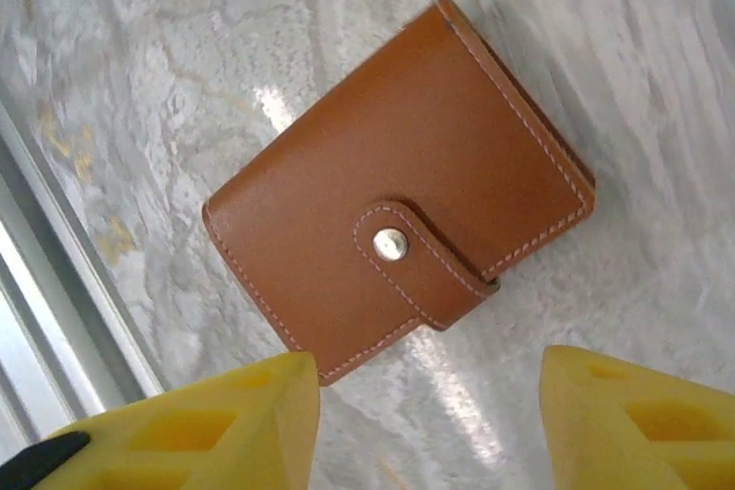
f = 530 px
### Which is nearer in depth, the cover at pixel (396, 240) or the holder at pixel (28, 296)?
The cover

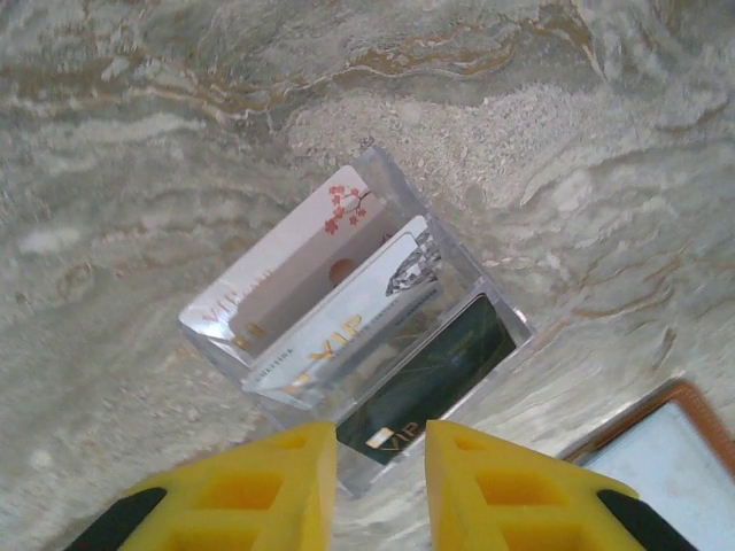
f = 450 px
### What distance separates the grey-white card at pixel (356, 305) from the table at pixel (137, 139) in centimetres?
15.6 cm

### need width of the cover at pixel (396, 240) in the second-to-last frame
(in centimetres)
10.4 cm

